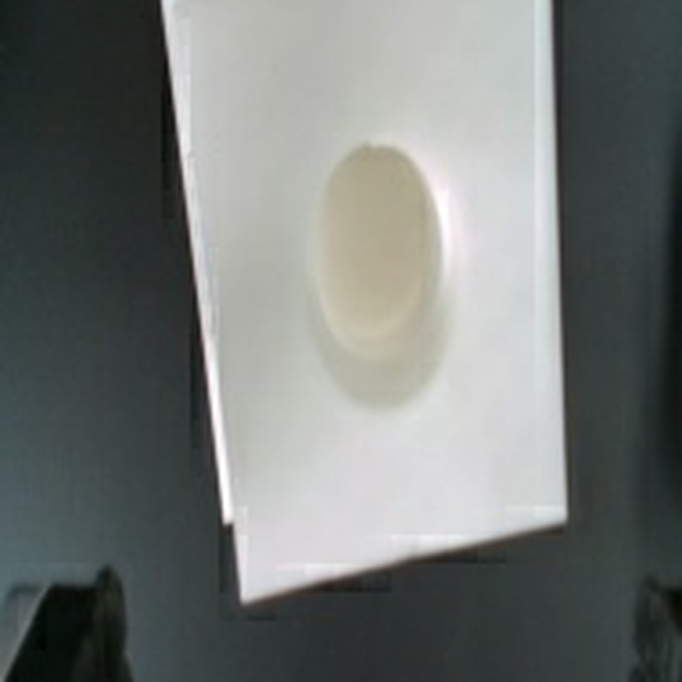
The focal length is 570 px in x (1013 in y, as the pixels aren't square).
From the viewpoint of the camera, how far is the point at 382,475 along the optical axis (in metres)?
0.093

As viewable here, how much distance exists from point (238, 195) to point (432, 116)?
0.104ft

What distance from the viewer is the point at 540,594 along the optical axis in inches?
6.72

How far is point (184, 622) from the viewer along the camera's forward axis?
169mm

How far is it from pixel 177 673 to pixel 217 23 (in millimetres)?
122

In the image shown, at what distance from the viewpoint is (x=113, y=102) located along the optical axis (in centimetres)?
14.7

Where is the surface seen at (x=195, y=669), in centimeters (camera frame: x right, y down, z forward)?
(-4.3, 5.5, 17.1)

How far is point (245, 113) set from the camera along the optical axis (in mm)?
89

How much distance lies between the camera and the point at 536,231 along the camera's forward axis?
92 millimetres

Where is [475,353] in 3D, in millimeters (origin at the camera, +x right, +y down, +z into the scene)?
(22, 1, 93)

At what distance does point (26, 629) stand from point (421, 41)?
0.072 m

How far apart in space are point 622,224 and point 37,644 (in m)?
0.148

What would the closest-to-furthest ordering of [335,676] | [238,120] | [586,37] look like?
[238,120] → [586,37] → [335,676]

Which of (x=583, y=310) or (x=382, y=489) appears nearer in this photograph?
(x=382, y=489)

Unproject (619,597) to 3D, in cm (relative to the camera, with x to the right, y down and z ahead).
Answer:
(8.3, 4.3, 17.2)

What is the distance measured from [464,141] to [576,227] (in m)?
0.079

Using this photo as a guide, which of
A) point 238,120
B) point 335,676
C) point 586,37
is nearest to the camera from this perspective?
point 238,120

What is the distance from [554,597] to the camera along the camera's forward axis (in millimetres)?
171

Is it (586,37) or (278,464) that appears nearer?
(278,464)

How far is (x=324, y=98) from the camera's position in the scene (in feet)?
0.292

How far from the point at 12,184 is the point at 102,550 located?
6.2cm

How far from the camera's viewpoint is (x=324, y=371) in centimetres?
9.4

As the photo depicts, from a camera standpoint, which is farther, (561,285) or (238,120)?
(561,285)
